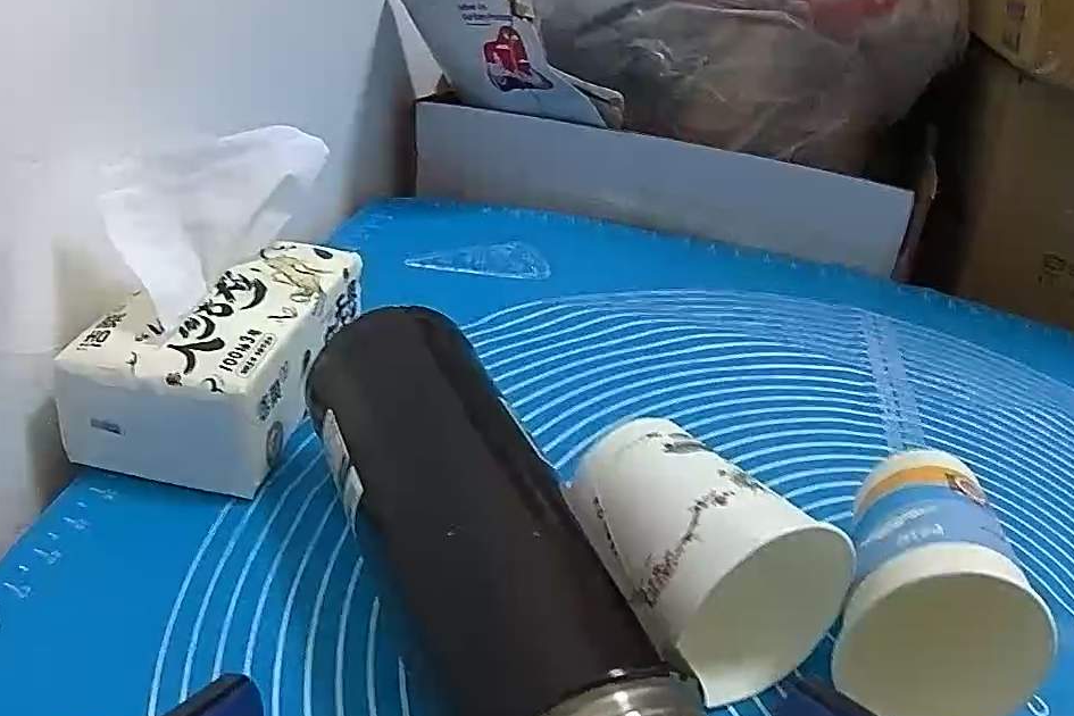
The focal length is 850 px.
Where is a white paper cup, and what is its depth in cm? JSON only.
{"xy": [735, 581], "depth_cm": 22.6}
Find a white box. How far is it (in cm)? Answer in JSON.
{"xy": [476, 155], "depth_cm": 60.5}
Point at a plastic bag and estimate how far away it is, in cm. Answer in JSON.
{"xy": [760, 10], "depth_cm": 54.2}
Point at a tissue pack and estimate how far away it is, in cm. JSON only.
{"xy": [198, 406], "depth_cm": 29.5}
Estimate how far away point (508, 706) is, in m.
0.187
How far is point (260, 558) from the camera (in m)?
0.297
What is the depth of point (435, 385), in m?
0.278
